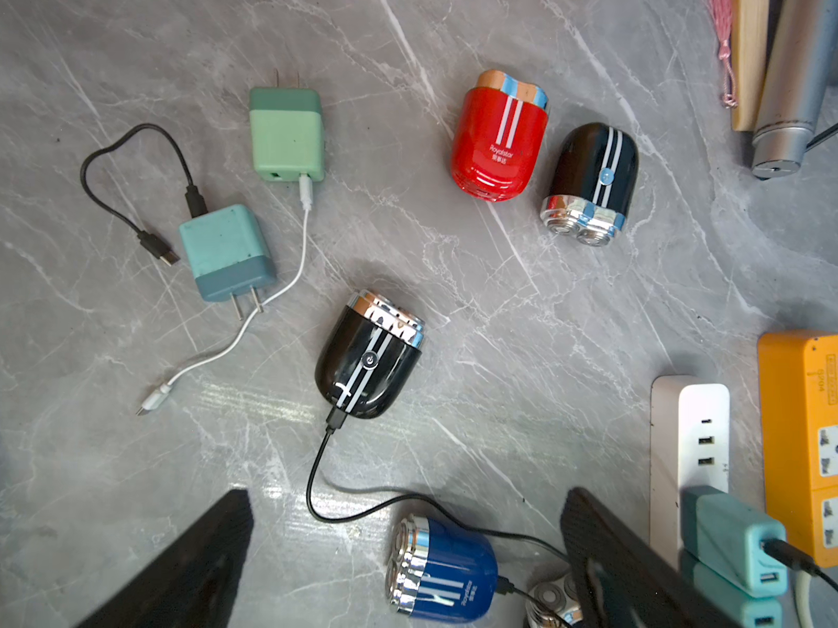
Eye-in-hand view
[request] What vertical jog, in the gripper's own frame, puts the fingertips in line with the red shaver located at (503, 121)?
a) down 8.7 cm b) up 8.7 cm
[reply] b
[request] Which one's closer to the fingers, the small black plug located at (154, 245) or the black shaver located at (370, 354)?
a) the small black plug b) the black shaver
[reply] b
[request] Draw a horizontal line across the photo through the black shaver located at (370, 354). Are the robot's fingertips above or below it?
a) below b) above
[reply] a
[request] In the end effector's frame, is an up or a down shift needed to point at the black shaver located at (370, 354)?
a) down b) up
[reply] a
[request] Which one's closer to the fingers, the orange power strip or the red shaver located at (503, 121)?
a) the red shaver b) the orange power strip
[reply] a
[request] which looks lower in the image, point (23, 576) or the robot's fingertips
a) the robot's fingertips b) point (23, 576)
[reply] b
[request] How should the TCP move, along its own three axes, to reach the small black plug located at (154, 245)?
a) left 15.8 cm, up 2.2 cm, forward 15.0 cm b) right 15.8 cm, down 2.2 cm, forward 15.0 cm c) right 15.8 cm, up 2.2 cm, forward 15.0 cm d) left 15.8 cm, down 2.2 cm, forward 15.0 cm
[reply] a
